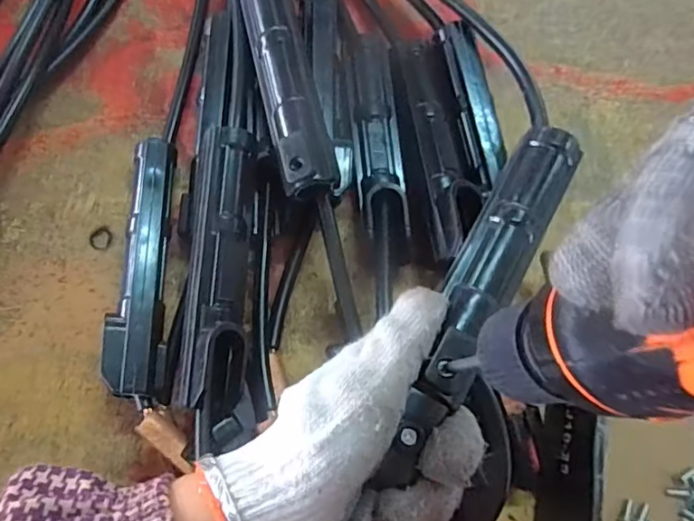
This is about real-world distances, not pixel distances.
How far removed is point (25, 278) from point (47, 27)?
0.17 meters

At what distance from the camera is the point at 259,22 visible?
1.108 ft

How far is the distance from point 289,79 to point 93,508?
249 mm

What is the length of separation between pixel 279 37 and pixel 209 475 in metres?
0.25

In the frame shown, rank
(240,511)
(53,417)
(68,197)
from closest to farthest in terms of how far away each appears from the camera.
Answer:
(240,511) < (53,417) < (68,197)

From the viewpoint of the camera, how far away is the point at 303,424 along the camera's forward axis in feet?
0.73

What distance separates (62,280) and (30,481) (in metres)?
0.13

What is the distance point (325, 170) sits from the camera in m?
0.30

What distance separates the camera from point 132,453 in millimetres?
305

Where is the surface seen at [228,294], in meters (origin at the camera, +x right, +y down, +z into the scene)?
(-0.067, 0.019, 0.293)

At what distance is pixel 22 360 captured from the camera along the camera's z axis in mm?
305

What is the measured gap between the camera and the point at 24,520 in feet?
0.69

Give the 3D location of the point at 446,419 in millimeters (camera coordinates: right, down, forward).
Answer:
(41, 69, 251)

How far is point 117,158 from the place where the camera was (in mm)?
348

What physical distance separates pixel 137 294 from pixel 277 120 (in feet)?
0.42

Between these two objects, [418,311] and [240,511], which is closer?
[240,511]

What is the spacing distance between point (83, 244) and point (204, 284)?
0.343 feet

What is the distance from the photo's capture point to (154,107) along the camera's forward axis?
0.36 meters

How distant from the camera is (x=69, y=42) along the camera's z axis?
1.153 ft

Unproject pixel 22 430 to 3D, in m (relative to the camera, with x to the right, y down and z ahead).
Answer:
(-0.193, 0.102, 0.296)

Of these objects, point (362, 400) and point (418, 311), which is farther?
point (418, 311)

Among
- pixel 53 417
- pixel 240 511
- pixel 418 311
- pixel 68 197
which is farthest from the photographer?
pixel 68 197

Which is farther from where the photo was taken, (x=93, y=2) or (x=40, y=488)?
(x=93, y=2)
